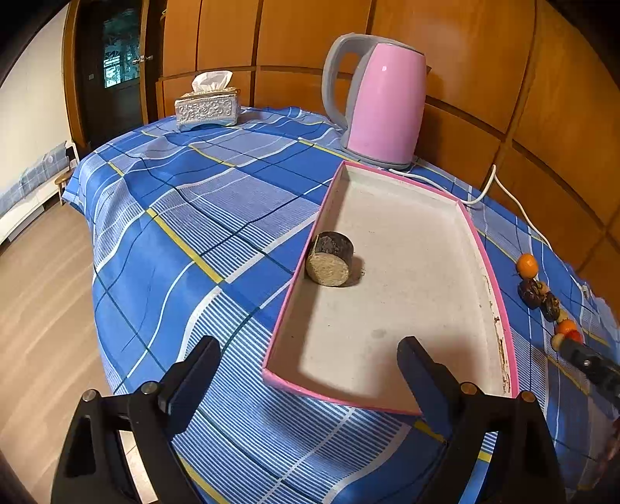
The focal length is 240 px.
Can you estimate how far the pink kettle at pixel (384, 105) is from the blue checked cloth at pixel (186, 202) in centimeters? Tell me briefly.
Best guess: 33.5 cm.
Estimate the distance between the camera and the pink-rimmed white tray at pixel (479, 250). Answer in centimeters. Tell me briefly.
22.3 cm from the camera.
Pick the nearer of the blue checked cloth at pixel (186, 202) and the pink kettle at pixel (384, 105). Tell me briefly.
Should be the blue checked cloth.
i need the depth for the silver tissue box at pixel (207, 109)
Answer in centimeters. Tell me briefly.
Approximately 46.4 cm.
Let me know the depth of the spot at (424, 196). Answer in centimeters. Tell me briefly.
That's 30.5 cm.
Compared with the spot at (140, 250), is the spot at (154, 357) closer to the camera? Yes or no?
Yes
